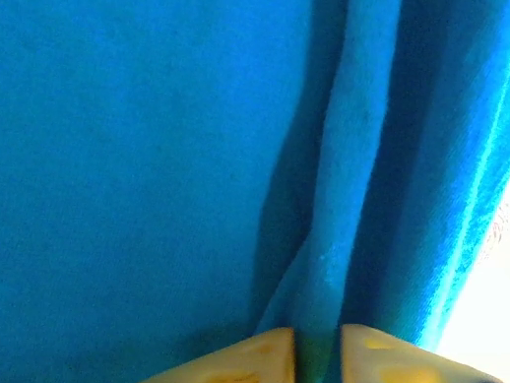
**Question:** how much do we shift the wrist sideways to center the fingers on the cloth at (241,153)
Report lengths in centimeters. Tell me briefly.
**Answer:** From here, 1.6 cm to the left.

**Question:** How far does the hand have to reach forward to get level with the cloth (centimeters)? Tell me briefly.
**Answer:** Still 0.8 cm.

